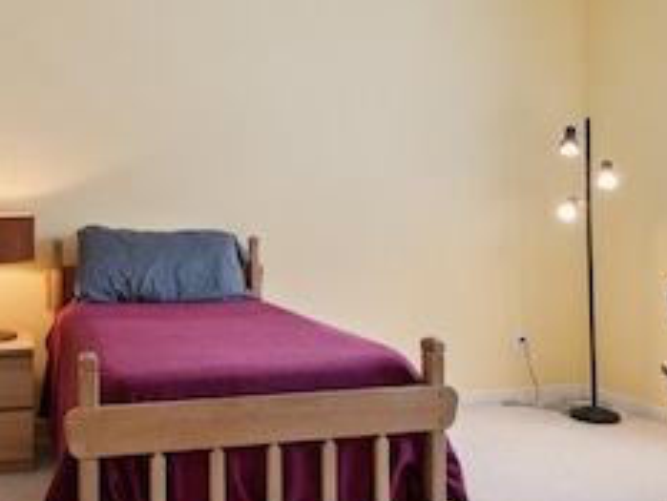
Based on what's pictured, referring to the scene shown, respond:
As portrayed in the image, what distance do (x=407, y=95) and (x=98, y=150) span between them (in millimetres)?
1722

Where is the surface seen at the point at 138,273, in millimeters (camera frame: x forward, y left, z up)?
(3515, 883, -97)

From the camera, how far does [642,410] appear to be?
15.1 feet

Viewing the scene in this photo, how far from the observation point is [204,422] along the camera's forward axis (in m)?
2.11

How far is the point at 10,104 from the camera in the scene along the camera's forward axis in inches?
144

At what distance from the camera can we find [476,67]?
4620 mm

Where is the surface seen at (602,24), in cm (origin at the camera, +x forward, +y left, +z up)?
(475, -149, 130)

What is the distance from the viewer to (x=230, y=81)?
4.08 meters

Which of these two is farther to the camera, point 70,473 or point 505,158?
point 505,158

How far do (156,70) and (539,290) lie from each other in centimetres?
251

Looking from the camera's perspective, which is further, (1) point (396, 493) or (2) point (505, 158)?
(2) point (505, 158)

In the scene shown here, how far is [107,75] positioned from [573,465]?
2.78 meters

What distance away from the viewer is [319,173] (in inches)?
170

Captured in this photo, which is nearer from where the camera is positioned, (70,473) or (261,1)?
(70,473)

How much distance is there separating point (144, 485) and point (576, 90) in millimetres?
3672

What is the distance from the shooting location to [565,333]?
491cm

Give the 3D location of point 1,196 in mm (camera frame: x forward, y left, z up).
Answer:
(3664, 1601, 262)

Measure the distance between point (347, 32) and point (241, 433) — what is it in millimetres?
2755

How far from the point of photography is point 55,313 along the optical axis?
3642mm

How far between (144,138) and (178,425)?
217 centimetres

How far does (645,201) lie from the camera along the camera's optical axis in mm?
4535
